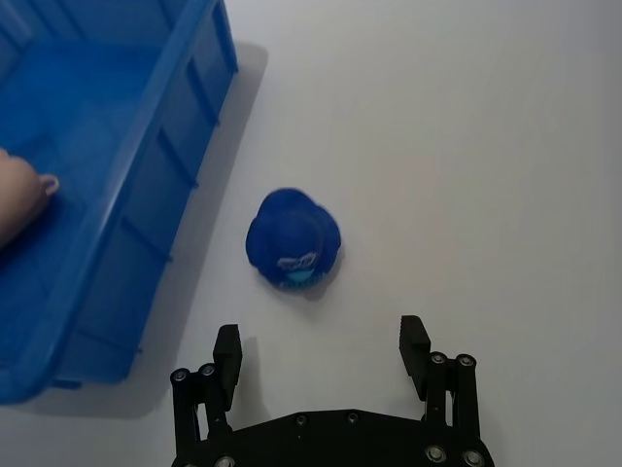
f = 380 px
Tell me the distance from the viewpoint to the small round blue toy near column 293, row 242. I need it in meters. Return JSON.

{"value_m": 0.166}

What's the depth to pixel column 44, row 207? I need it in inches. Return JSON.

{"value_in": 8.3}

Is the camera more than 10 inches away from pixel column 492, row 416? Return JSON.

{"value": false}

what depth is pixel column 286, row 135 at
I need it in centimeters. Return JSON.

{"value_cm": 24.5}

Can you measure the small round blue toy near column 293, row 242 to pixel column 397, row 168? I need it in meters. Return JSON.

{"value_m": 0.099}

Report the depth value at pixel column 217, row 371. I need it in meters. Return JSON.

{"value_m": 0.147}

